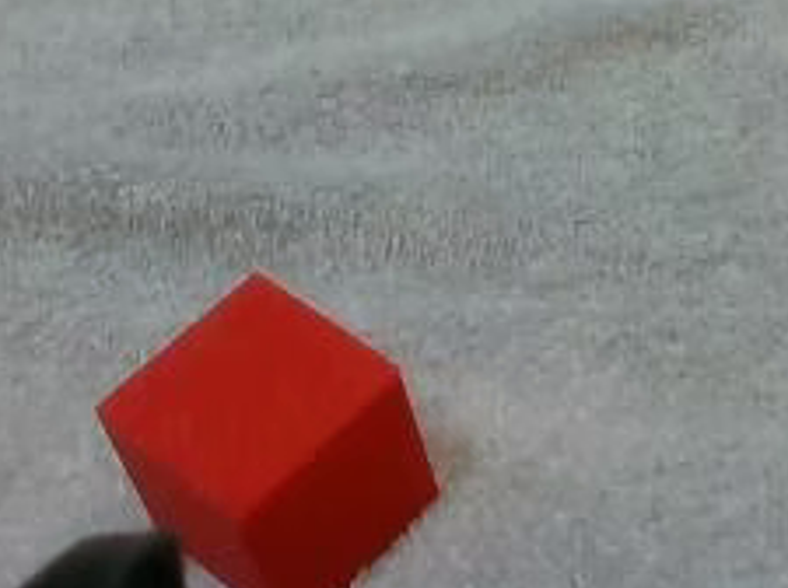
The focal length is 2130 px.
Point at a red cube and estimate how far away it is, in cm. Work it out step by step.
Position in the image: (264, 435)
Edges: (172, 340), (382, 550)
Apparent span = √((382 - 172)² + (550 - 340)²) = 297 px
Real span ≈ 5.3 cm
Distance from the camera = focal length · real span / apparent span = 2130 · 5.3 / 297 = 38.0 cm
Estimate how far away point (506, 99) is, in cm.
45.7
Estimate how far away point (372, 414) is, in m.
0.363
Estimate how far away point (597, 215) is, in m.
0.431
